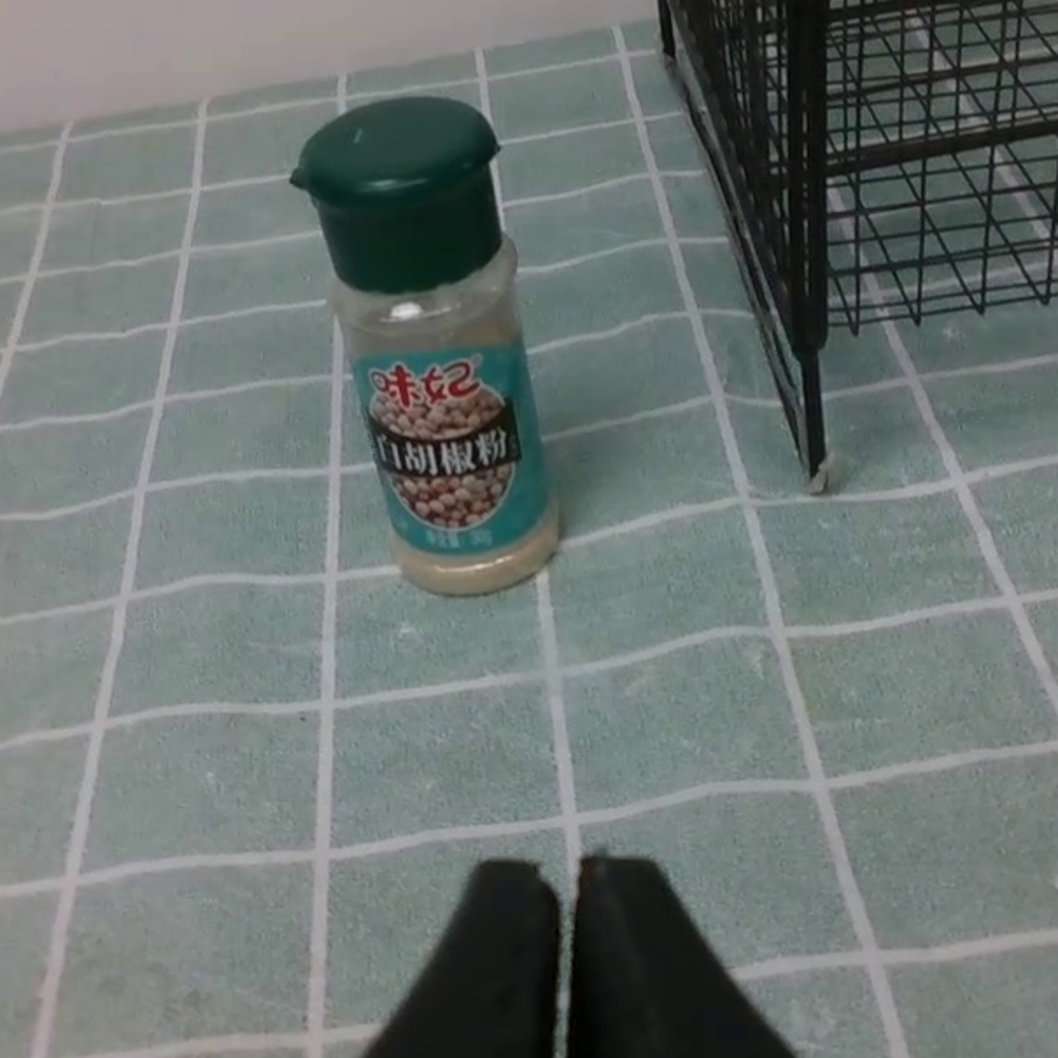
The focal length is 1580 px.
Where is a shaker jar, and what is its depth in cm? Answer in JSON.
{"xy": [440, 354], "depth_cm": 30.4}
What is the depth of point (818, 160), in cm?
30.4
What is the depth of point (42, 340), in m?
0.449
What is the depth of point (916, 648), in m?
0.319
